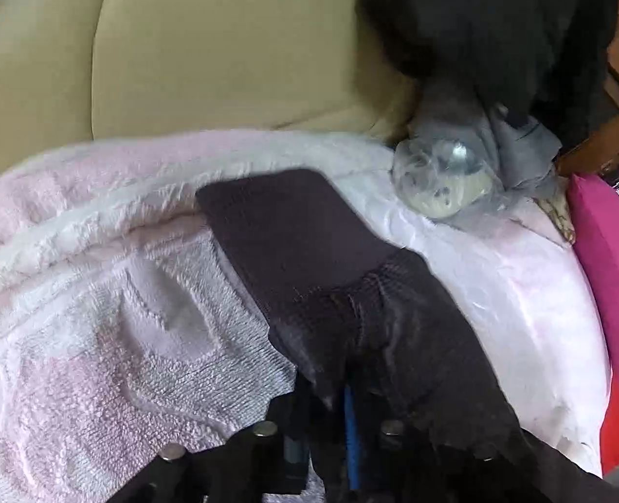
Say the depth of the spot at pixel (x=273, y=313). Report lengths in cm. 11.2 cm
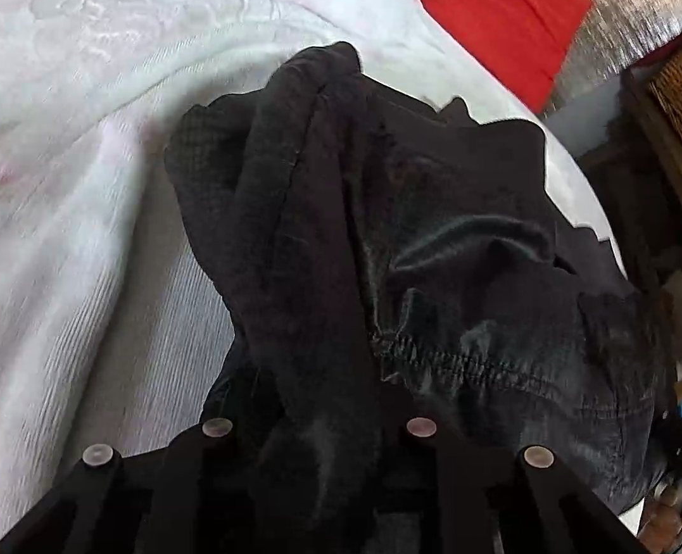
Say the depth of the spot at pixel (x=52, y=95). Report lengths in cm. 15.0 cm
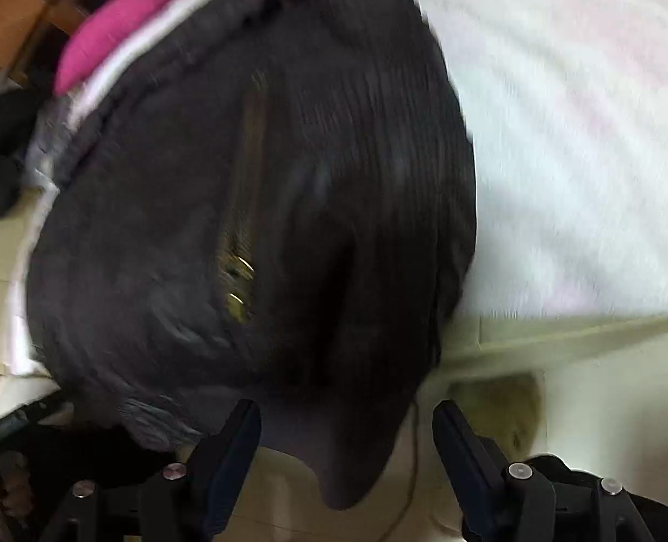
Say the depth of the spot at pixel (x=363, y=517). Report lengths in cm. 47.3 cm
